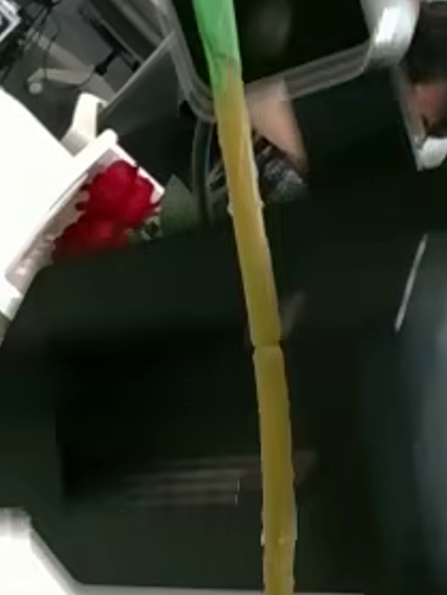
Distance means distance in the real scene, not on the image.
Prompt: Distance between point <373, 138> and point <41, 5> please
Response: 1.971 m

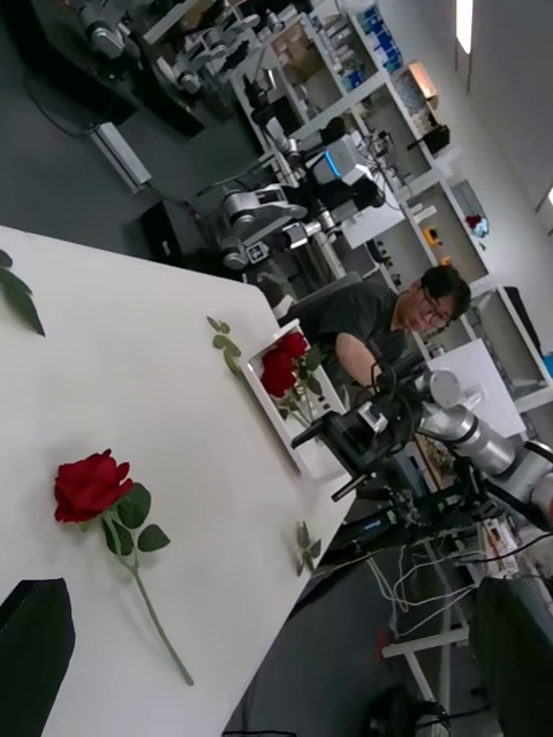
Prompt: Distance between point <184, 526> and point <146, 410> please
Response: 0.187 m

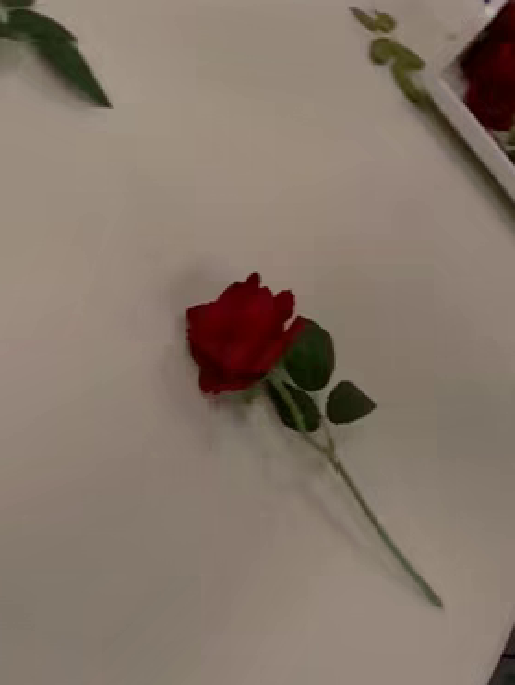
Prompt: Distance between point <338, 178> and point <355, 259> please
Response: 0.097 m

